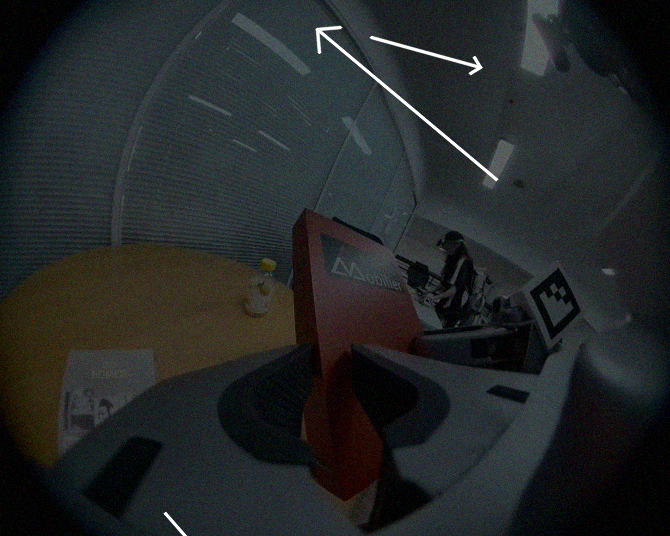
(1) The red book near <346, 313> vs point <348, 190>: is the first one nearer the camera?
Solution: yes
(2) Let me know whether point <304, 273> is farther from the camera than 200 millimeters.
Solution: no
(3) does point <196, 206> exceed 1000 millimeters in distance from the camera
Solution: no
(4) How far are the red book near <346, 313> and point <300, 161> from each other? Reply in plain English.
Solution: Straight line: 1042 millimeters.
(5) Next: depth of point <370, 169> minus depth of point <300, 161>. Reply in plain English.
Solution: Point <370, 169> is farther by 570 millimeters.
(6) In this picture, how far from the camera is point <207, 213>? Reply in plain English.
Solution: It's 621 millimeters away.
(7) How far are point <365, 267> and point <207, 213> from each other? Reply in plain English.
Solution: ~828 millimeters
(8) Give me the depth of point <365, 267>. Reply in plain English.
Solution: Depth: 168 millimeters.
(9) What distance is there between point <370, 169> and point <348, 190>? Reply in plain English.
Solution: 393 millimeters or so.
